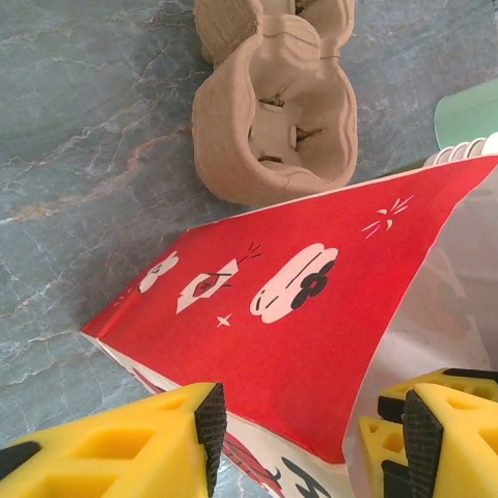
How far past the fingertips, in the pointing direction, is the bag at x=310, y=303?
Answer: 0.039 m.
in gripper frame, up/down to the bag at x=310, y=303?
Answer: 0.001 m up.
